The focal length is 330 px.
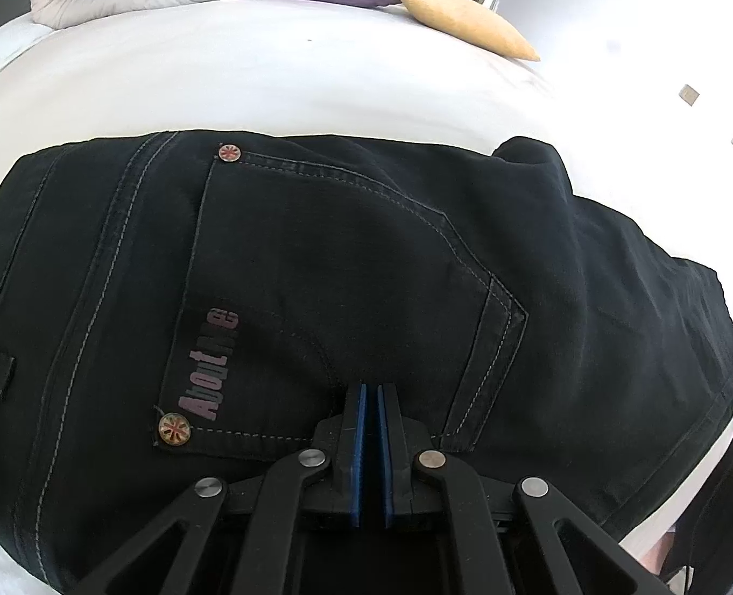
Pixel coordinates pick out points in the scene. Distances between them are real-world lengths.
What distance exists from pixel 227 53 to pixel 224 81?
152mm

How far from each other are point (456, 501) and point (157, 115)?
0.437 metres

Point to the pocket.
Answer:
[337,296]

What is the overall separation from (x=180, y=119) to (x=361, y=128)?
212mm

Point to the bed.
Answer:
(271,70)

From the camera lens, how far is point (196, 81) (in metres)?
0.360

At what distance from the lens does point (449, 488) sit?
6.5 centimetres

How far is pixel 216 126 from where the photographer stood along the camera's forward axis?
11.88 inches

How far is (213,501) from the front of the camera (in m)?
0.060

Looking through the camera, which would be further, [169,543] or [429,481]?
[429,481]

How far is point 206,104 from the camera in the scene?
325mm

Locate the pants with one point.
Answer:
(325,263)

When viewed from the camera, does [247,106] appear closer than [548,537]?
No

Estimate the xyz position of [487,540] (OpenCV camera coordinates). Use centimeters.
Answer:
(2.3, 4.5, 4.8)

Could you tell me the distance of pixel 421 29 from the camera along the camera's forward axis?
2.182 ft

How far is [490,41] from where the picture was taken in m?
0.681

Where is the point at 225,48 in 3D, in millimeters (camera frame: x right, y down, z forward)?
(-263, -466, 457)

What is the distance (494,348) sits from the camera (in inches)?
5.62

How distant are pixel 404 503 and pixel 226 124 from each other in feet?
1.221
